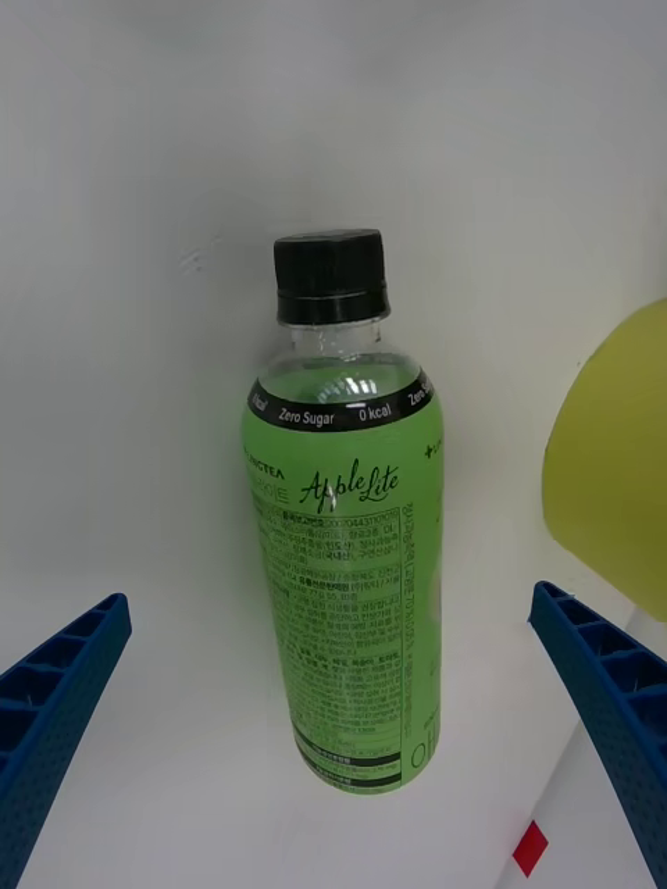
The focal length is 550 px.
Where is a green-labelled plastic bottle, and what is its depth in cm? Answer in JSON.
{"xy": [348, 556], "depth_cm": 15.7}
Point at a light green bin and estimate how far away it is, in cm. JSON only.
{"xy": [619, 459], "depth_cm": 24.0}
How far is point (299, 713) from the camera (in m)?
0.206
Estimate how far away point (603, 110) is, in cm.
21.4
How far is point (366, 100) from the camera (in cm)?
17.1
